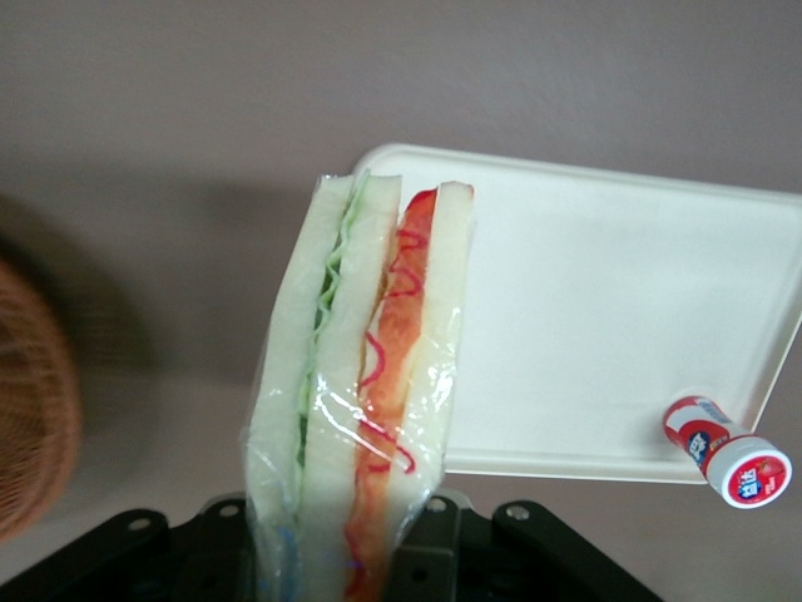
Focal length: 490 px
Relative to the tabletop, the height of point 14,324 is 5 cm.
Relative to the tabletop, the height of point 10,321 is 5 cm.
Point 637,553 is 0 cm above the tabletop.
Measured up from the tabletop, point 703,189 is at 0 cm.
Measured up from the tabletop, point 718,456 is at 7 cm.
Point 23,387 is 3 cm above the tabletop.
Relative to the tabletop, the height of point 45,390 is 6 cm.
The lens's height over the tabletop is 36 cm.
